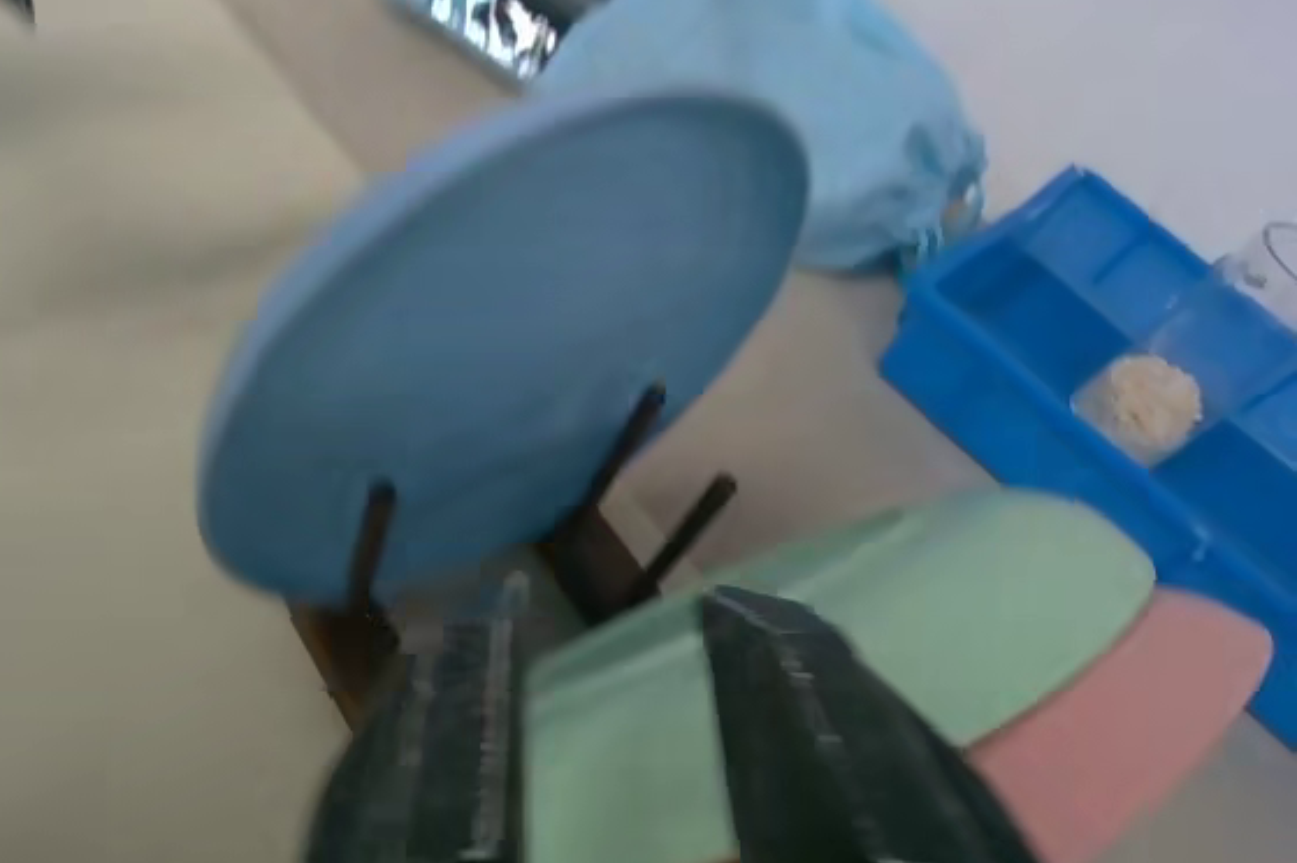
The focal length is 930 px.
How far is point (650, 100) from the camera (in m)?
0.184
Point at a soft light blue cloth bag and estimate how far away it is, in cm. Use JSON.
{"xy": [773, 24], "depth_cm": 52.9}
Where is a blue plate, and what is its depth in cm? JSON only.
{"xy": [583, 251], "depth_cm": 21.8}
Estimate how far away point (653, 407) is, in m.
0.292
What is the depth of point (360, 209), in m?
0.168
